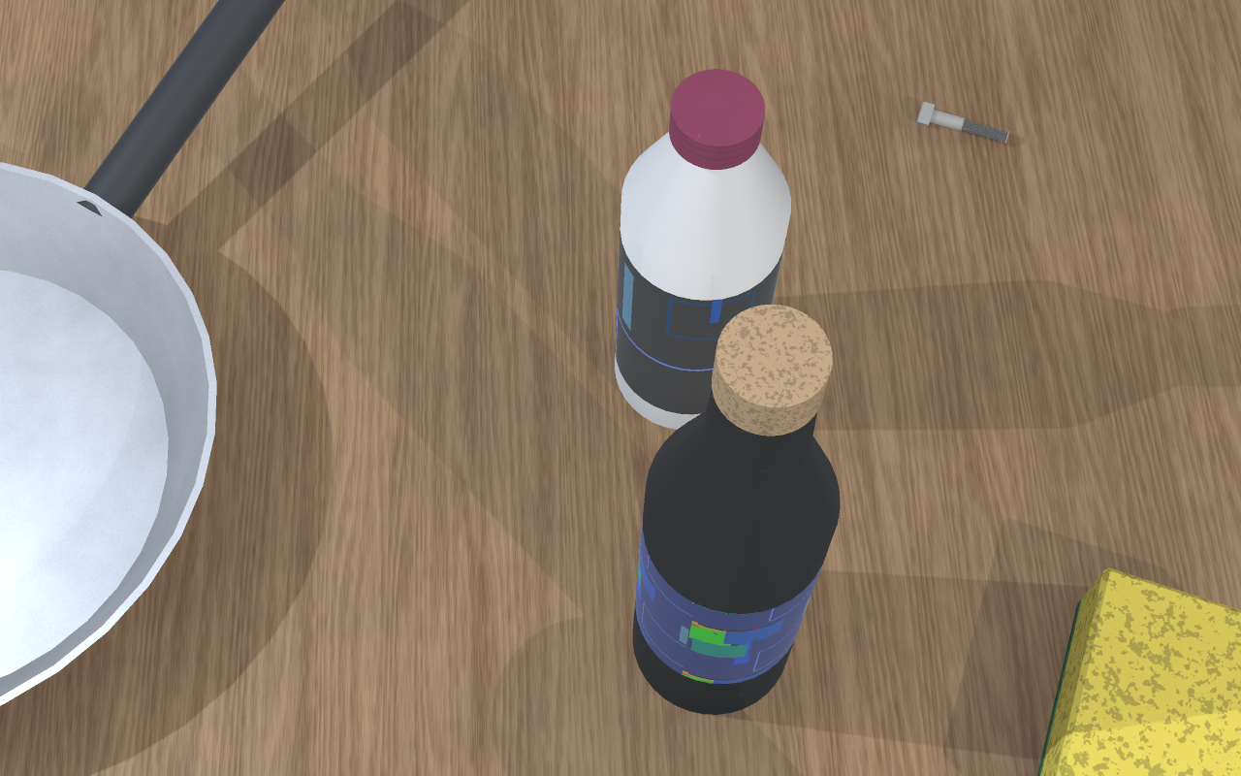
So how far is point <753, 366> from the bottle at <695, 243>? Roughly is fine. Around 5 in
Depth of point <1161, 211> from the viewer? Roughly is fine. Around 29 in
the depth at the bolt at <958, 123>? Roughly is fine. Around 29 in
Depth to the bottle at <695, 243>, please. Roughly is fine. Around 22 in
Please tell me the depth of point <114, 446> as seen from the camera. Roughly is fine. Around 26 in
